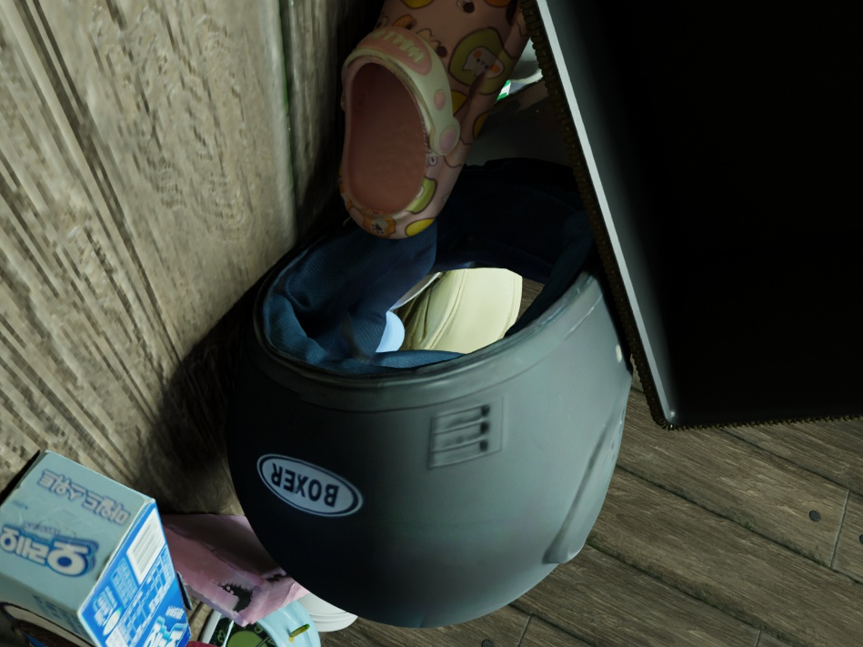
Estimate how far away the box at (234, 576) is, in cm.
60.2
